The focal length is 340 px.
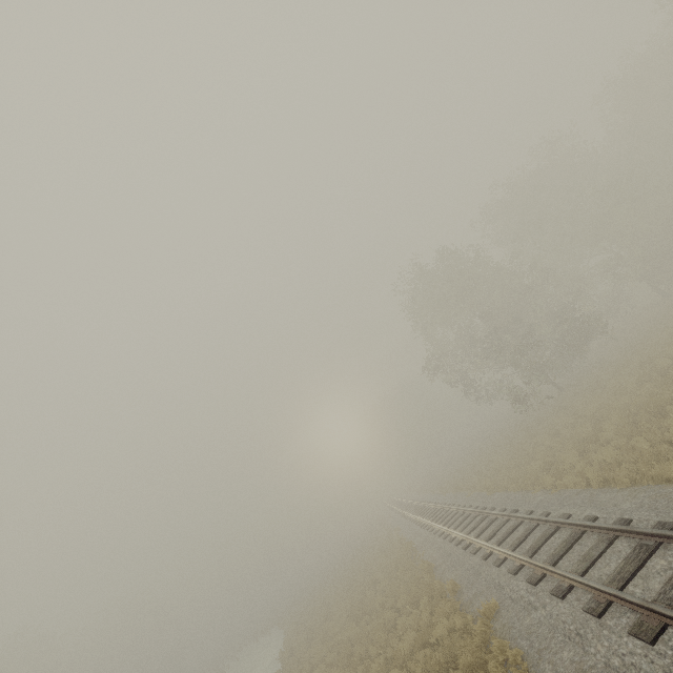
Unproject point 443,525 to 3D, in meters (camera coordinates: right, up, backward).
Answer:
(6.21, -10.98, -19.58)

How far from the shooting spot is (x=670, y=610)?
4984 mm

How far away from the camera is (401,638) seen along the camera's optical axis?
12750 millimetres

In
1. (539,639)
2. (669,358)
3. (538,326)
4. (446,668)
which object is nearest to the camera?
(539,639)

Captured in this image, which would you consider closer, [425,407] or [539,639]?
[539,639]

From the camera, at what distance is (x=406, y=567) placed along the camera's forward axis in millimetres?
18516

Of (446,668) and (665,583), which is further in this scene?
(446,668)

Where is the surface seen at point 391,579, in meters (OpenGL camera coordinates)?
(3.20, -14.10, -19.48)

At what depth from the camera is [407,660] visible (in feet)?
34.6

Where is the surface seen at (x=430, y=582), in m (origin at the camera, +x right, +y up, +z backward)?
(4.07, -10.62, -14.55)

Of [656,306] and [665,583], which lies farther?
[656,306]

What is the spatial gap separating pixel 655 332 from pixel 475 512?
18886 mm

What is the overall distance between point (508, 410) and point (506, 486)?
32.1 m

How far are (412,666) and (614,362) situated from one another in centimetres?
2351

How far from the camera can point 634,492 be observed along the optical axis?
902 centimetres

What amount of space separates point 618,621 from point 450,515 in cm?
1608

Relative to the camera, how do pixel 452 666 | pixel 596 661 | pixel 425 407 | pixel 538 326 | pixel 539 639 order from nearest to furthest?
1. pixel 596 661
2. pixel 539 639
3. pixel 452 666
4. pixel 538 326
5. pixel 425 407

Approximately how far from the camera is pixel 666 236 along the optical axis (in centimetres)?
2939
